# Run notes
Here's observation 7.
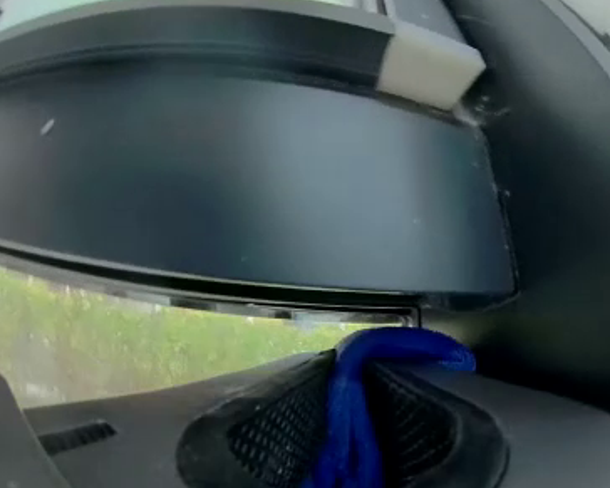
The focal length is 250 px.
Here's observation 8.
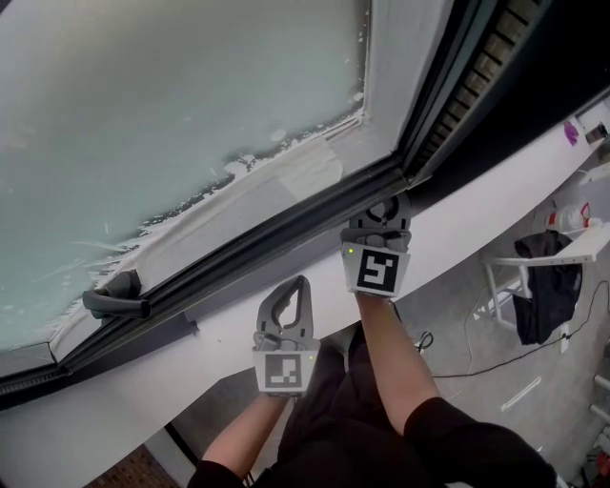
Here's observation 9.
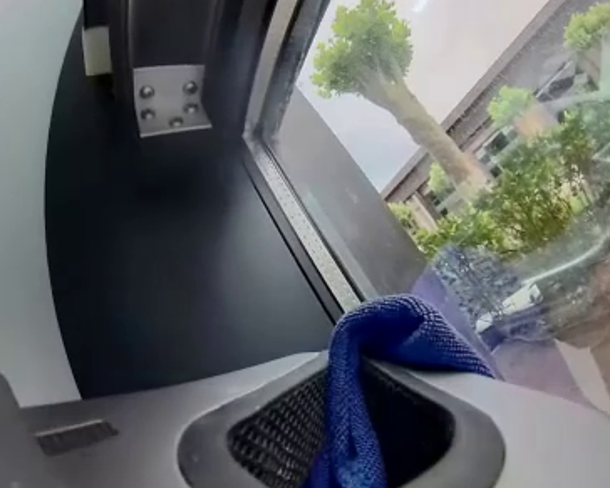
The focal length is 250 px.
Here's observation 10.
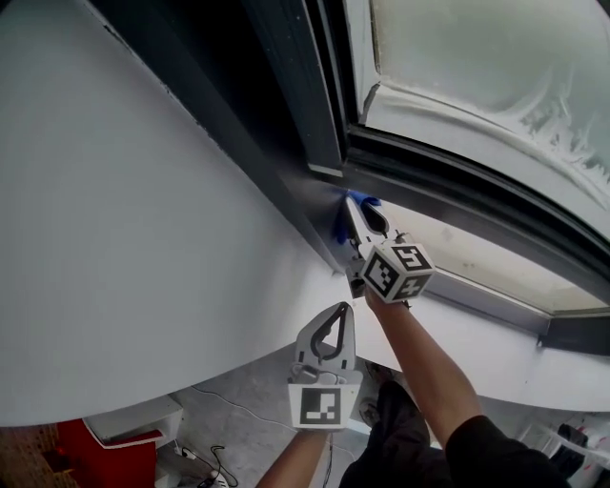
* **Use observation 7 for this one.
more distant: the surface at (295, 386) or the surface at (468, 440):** the surface at (295, 386)
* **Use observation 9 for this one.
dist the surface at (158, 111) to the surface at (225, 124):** 4.6cm
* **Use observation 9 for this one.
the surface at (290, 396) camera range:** 8.0cm
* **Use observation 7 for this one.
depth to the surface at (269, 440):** 6.8cm
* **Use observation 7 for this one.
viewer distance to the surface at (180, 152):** 6.9cm
